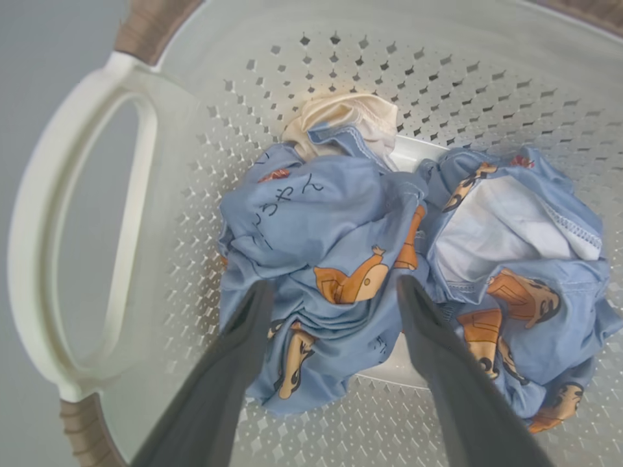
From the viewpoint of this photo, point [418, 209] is 156mm away.
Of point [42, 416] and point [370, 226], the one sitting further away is point [42, 416].
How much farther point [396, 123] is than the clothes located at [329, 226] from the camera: 54mm.
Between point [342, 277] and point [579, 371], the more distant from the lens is point [579, 371].
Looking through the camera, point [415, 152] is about 209mm away.
